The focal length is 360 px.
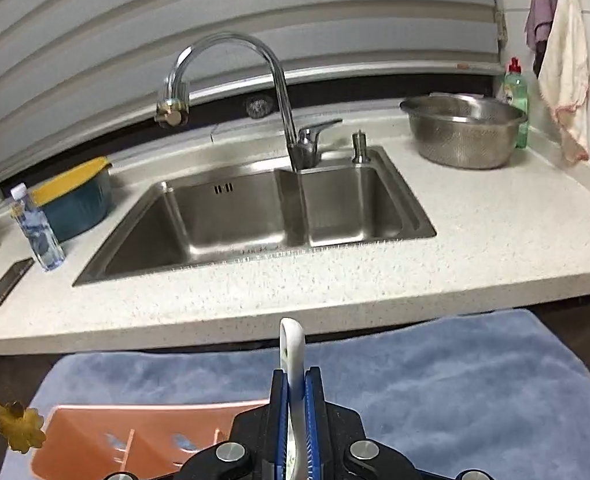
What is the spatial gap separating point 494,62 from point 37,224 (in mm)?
1125

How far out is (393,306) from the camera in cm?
37.6

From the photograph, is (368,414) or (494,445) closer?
(494,445)

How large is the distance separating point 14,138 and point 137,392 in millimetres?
1020

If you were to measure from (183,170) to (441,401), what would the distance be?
81.3 centimetres

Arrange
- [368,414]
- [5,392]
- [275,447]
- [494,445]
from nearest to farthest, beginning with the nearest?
1. [275,447]
2. [494,445]
3. [368,414]
4. [5,392]

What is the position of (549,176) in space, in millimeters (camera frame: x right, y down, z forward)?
(509, -148, 587)

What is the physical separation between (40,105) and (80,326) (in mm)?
819

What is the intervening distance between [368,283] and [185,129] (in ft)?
2.45

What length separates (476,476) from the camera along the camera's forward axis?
0.06 metres

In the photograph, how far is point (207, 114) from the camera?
914 mm

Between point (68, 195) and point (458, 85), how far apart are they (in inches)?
38.77

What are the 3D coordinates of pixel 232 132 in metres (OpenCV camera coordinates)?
(-0.159, -0.280, 0.895)

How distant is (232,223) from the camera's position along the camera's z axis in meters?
0.88

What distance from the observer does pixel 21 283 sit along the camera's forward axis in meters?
0.57

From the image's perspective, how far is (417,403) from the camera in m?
0.29

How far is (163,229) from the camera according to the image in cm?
81.7

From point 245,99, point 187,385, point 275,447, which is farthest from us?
point 245,99

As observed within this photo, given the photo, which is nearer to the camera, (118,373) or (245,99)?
(118,373)

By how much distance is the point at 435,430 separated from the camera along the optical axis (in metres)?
0.27

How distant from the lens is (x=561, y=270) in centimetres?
35.7

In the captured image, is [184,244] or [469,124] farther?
[184,244]

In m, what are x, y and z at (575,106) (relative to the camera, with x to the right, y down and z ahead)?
(0.501, -0.268, 0.472)
